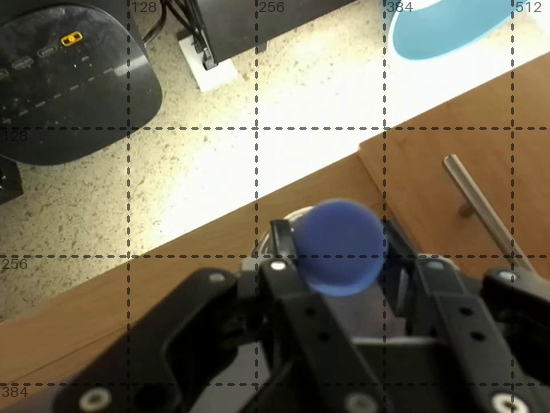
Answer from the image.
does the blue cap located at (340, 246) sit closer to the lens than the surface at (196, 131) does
Yes
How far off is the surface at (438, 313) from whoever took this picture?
Looks like 10 centimetres.
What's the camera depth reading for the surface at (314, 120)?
70 centimetres.
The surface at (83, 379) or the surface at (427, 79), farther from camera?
the surface at (427, 79)
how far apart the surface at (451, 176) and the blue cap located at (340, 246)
approx 20 centimetres
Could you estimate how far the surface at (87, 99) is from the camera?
I'd estimate 57 centimetres.
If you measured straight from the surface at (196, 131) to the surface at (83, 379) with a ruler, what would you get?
Best guess: 65 centimetres.
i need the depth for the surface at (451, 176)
The depth is 31 centimetres.
